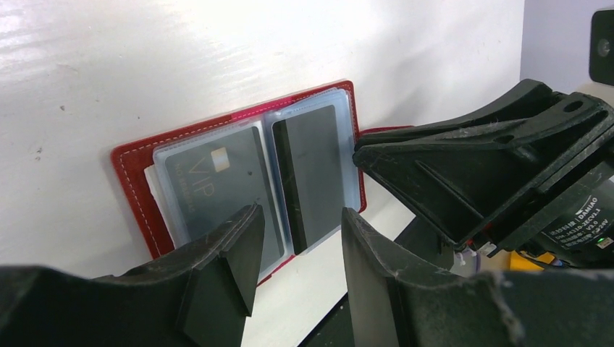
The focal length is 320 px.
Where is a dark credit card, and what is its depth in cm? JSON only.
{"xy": [305, 135], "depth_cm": 18.9}
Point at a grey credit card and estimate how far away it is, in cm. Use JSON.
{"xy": [213, 169], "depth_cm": 15.5}
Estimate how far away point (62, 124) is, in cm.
11.4
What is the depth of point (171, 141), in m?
0.14
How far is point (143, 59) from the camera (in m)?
0.13
